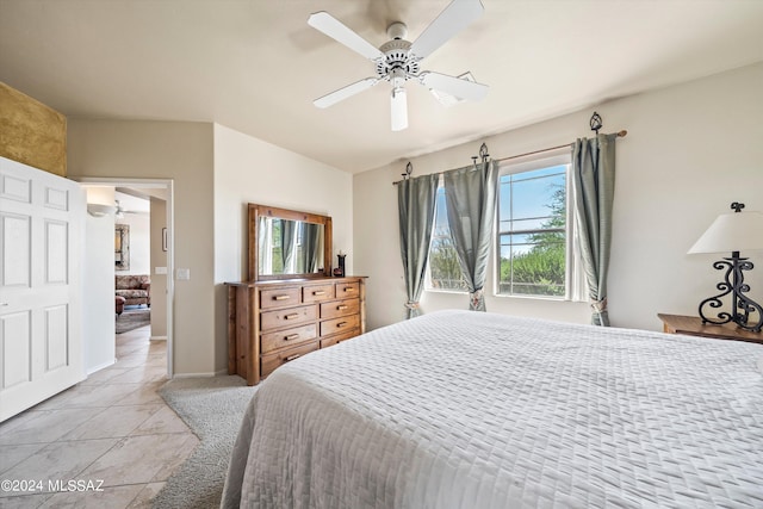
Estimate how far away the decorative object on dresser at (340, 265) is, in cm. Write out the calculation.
Opposite edges: (341, 249), (339, 276)
Physical size ≈ 37.2 cm
Apparent size = √((341 − 339)² + (276 − 249)²) = 27 px
Focal length ≈ 280 px
Distance = focal length × physical size / apparent size = 280 × 37.2 / 27 = 385.8 cm
